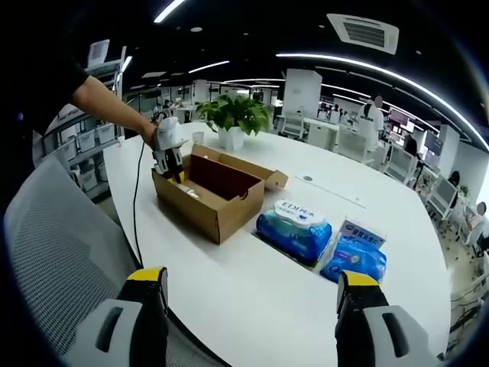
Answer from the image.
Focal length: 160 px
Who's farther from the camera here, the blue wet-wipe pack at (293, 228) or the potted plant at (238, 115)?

potted plant

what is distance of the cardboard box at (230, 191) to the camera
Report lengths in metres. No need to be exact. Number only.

0.45

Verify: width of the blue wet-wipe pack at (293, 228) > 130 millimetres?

No.

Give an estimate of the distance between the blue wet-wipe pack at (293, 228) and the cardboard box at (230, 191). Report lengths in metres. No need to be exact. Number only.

0.22

